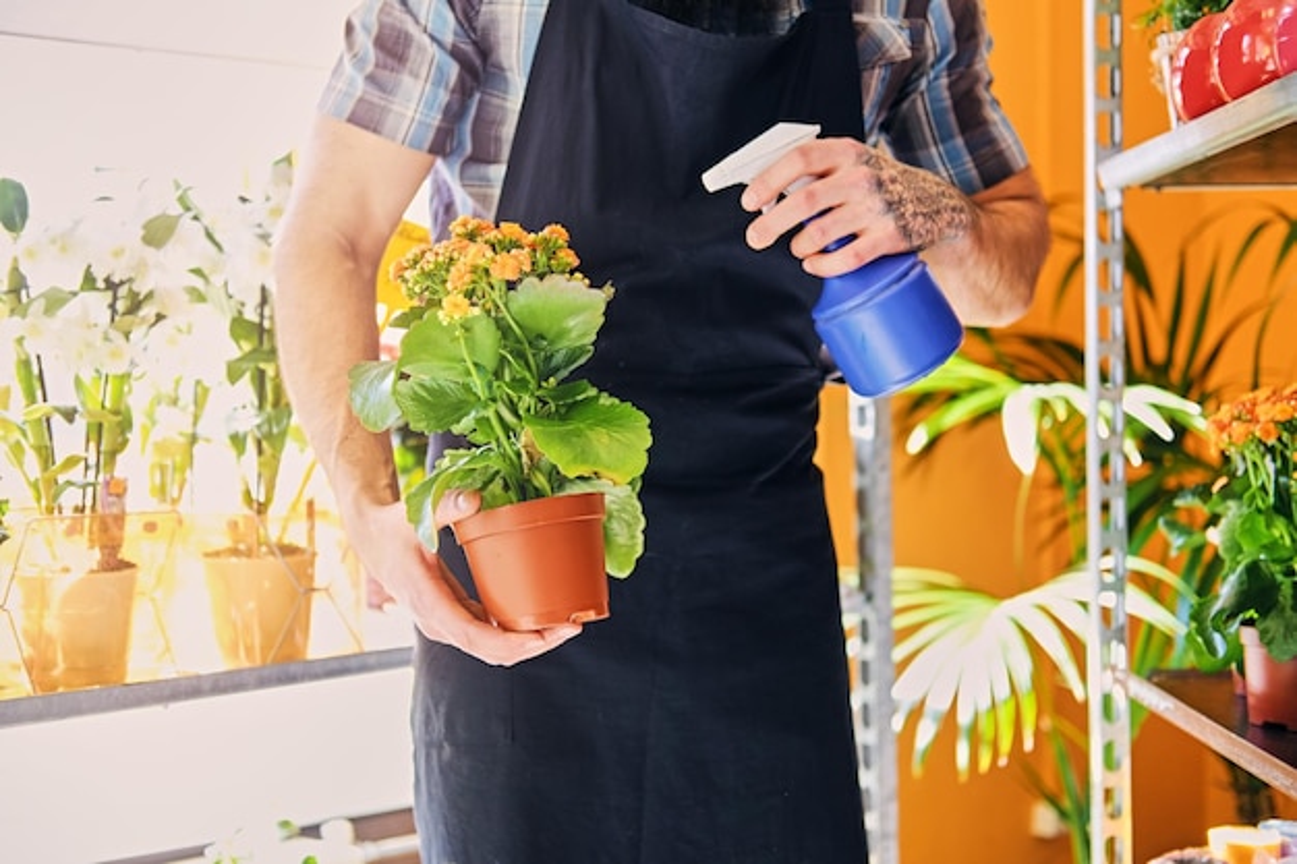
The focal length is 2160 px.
The span of the blue spray bottle located at x=862, y=299 from edge to edge is 0.09m.
Measured across, the red flower pot located at x=539, y=560 comes to 0.11m.
The real-world length of the potted plant located at x=253, y=438 comes to approximately 0.47m.
Along its longest axis, the green potted plant located at x=508, y=392 measures 0.29m.
Judging from the image, the blue spray bottle located at x=862, y=299 is about 0.21m long.
